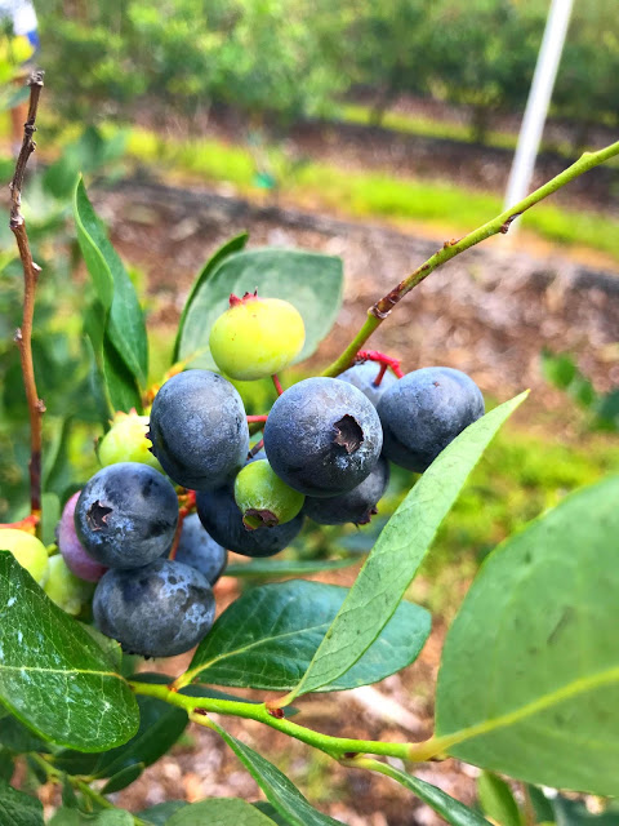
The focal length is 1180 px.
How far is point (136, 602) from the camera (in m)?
0.168
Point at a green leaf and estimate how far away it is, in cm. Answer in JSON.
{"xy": [400, 553], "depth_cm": 14.2}
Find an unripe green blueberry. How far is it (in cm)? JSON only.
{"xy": [257, 337], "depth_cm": 16.7}
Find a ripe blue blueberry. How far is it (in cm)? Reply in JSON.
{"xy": [155, 608], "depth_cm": 16.8}
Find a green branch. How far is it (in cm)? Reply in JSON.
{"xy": [276, 723], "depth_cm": 15.7}
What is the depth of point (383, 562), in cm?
14.6
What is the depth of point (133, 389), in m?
0.196
